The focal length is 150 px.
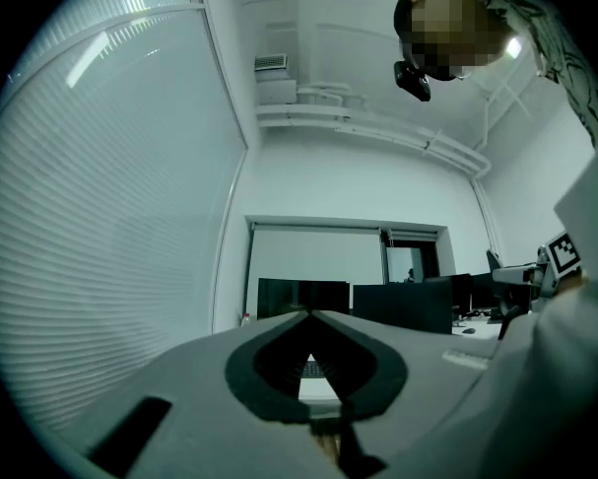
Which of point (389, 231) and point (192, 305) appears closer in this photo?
point (192, 305)

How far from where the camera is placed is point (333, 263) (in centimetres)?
130.8

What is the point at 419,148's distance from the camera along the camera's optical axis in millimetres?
1342

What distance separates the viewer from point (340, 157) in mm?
1509

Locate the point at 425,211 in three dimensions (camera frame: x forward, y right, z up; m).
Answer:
(1.294, 1.353, 0.308)

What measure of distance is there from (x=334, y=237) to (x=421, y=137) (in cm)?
169.1

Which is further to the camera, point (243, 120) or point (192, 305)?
point (243, 120)

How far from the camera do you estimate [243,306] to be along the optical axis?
4.264 feet

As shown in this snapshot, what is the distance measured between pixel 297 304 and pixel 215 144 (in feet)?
3.773

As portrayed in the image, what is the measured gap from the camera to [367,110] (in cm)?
118.3

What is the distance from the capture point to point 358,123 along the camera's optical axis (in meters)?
1.374

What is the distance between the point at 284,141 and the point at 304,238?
1.214 meters

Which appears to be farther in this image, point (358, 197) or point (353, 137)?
point (353, 137)

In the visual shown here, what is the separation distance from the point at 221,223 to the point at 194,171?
406 mm

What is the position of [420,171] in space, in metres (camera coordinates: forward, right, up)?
(1.472, 1.529, 0.866)

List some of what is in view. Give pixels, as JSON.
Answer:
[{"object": "keyboard", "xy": [312, 368]}]

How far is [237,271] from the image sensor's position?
1.199m

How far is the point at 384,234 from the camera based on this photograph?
4.792ft
